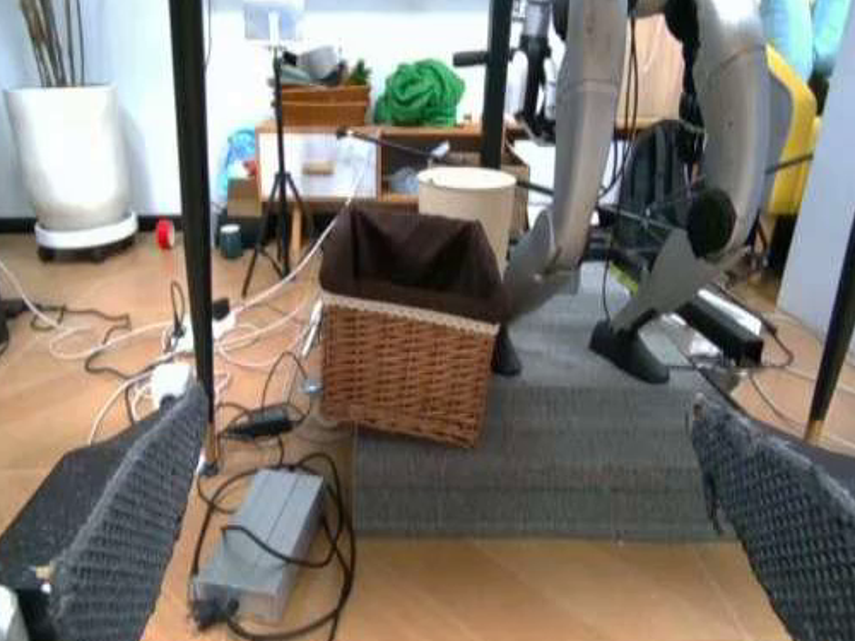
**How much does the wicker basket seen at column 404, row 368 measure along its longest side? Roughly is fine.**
About 283 mm

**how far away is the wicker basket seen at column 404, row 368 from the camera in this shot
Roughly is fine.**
About 945 mm

